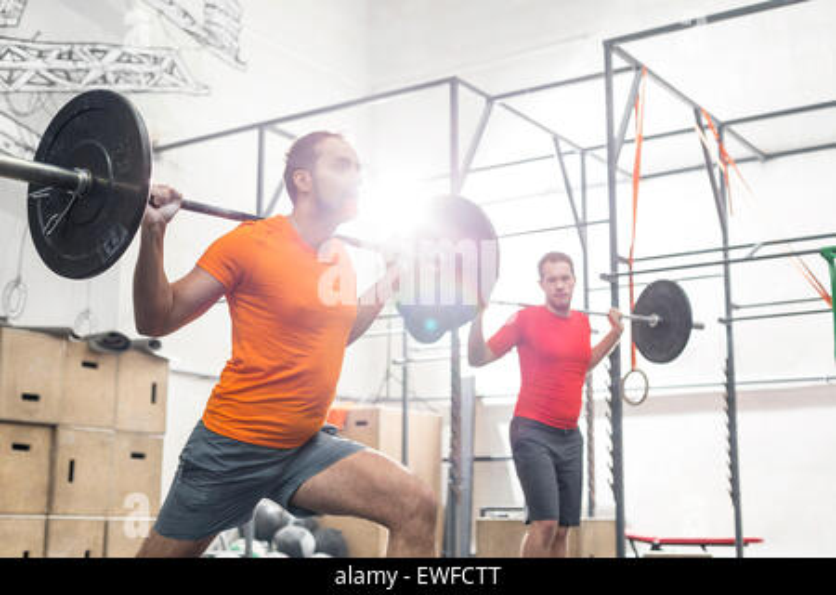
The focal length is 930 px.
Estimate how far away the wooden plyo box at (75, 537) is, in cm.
448.8
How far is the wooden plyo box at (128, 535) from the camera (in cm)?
478.9
